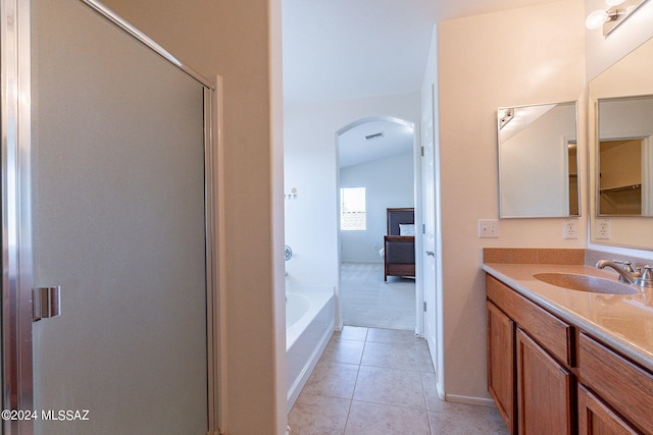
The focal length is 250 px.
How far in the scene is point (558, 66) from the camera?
1515 millimetres

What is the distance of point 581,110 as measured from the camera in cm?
149

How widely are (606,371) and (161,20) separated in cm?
224

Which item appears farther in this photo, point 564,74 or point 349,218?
point 349,218

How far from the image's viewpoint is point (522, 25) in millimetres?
1544

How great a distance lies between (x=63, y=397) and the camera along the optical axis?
75 cm

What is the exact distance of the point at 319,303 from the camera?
244 centimetres

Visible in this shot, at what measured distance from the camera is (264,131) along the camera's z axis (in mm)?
1207

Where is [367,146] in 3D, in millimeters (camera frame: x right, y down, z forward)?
(930, -1608, 5734)

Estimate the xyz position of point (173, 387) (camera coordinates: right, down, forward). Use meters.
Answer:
(-0.64, 0.72, 1.08)

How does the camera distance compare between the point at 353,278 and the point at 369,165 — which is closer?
the point at 353,278

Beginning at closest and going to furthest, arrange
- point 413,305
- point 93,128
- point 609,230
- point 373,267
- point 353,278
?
point 93,128 < point 609,230 < point 413,305 < point 353,278 < point 373,267

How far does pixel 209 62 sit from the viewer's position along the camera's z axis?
1.27 meters

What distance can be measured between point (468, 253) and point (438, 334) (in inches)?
24.9

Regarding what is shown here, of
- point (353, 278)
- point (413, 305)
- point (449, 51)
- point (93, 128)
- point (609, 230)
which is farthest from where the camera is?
point (353, 278)

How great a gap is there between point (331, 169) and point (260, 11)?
1.67 m

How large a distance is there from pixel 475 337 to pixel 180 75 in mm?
2160

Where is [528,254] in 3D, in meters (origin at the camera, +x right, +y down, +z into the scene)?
(1.23, 0.22, 1.55)

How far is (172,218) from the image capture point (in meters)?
1.10

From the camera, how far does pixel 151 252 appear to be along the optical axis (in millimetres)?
1019

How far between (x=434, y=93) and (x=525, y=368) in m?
1.71

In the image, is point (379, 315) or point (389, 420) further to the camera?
point (379, 315)

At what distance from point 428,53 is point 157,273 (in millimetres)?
2346
